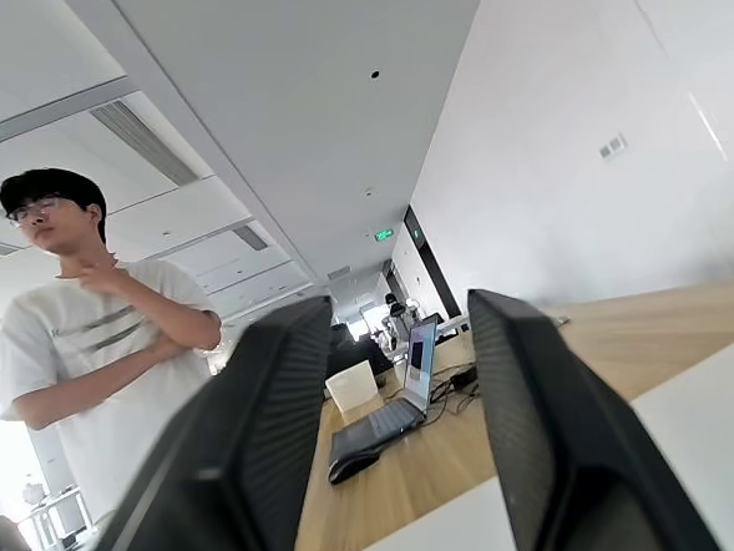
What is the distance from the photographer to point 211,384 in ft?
0.224

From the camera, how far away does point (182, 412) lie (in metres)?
0.066

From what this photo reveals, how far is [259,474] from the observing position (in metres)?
0.063

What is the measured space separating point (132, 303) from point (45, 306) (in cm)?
23.7

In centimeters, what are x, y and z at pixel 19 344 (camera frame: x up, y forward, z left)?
(-17.0, 92.2, 84.9)

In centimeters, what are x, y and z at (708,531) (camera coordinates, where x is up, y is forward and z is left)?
(-3.0, 4.1, -4.0)

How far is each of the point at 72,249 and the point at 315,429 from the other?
1.239 metres

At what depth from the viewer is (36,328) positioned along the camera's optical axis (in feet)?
3.125

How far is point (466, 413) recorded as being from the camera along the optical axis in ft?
2.461

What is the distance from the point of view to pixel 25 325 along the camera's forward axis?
0.944 meters

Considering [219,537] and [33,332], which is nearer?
[219,537]

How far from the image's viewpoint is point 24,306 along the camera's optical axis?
0.972 m

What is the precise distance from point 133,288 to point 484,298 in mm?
1075

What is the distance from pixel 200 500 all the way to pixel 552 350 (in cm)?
6.2

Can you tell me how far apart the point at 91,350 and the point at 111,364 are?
0.278 ft

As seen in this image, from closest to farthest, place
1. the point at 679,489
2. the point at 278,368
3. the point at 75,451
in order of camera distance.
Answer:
the point at 679,489 → the point at 278,368 → the point at 75,451

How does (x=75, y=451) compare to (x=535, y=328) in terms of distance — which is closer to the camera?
(x=535, y=328)

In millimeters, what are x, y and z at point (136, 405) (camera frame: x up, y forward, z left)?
(-335, 965, 592)

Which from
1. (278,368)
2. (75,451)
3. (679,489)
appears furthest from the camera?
(75,451)

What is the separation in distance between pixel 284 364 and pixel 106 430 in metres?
1.136

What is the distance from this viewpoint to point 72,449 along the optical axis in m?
0.940

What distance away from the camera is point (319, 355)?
89mm
